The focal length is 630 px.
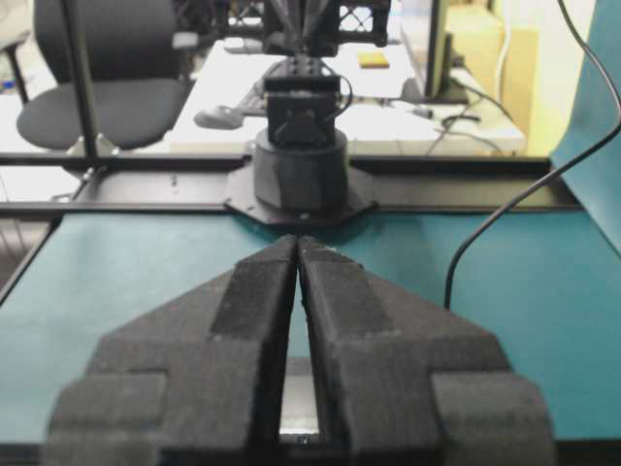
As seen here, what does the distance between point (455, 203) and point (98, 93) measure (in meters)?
1.492

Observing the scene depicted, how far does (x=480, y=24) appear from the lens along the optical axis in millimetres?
1782

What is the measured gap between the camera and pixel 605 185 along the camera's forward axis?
0.711 meters

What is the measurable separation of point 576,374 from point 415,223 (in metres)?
0.265

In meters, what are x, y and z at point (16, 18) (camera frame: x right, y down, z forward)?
(-1.042, -0.802, 2.262)

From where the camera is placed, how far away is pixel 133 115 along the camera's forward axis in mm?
1788

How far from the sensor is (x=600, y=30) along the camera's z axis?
2.151 ft

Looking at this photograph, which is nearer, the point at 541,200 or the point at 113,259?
the point at 113,259

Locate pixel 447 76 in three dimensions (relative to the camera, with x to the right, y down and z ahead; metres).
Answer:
(0.290, -0.341, 1.296)

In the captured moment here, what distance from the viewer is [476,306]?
24.15 inches

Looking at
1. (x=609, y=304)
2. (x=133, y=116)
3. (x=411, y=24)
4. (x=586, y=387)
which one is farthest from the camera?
(x=133, y=116)

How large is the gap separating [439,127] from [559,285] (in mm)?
529

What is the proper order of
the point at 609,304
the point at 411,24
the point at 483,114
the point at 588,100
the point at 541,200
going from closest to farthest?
the point at 609,304 < the point at 588,100 < the point at 541,200 < the point at 483,114 < the point at 411,24

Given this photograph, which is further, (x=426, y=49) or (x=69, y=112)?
(x=69, y=112)

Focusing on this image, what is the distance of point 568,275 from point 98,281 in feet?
1.595

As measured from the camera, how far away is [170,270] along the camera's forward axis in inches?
25.66

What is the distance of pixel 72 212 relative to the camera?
759 millimetres

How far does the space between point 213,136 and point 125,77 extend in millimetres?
1093

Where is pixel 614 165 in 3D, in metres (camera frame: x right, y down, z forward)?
(0.337, -0.084, 0.690)

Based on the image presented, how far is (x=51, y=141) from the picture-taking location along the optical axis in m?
1.674

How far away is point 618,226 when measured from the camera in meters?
0.688

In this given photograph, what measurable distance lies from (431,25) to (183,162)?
1.967 ft

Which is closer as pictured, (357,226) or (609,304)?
(609,304)
